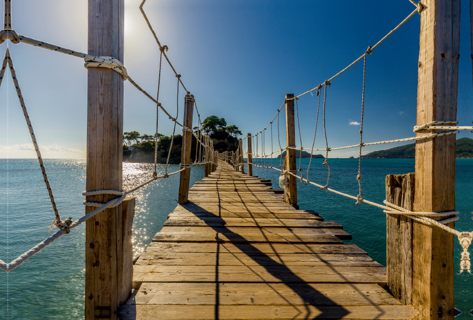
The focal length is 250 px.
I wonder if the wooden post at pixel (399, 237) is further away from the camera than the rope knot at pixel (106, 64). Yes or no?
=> Yes.
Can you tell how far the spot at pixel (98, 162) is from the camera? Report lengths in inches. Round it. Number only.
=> 33
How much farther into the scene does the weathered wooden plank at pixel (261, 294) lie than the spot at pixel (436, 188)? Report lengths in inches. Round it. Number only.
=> 7
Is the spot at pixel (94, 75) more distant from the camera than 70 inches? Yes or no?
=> No.
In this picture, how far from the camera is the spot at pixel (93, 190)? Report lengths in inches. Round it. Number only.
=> 33
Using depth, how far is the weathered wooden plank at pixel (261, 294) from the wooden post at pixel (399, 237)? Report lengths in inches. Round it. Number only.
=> 24
